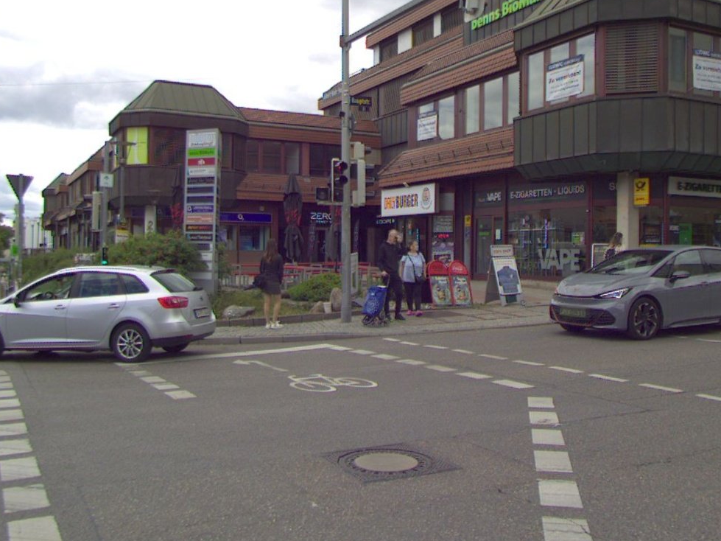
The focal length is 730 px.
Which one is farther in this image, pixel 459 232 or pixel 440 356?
pixel 459 232

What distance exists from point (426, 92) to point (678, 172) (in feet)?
33.9

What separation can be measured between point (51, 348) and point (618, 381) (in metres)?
9.29

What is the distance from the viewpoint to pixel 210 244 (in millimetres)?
16444

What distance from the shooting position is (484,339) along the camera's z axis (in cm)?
1149

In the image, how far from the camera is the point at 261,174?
37105mm

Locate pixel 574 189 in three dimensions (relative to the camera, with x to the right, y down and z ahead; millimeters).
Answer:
(6056, -2239, 20640)

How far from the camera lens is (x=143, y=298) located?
424 inches

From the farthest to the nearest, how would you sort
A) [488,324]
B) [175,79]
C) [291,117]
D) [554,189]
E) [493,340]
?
[291,117], [175,79], [554,189], [488,324], [493,340]

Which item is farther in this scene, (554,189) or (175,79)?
(175,79)

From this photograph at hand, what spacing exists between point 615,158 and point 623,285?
7.43 metres

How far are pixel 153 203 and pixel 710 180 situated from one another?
84.2 feet

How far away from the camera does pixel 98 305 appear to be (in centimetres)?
1086

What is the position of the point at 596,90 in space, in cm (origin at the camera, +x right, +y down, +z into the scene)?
(599, -440, 1830)

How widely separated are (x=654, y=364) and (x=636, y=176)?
11.1 metres

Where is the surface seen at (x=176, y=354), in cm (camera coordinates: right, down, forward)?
(-282, 122, 1110)

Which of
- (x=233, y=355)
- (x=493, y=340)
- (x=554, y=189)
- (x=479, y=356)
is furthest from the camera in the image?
(x=554, y=189)

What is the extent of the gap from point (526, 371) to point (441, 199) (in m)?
17.9

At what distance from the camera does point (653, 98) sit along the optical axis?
17.9 meters

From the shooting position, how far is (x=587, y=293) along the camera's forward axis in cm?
1253

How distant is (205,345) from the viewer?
1204 cm

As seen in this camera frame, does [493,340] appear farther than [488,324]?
No

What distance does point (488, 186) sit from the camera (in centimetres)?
2405
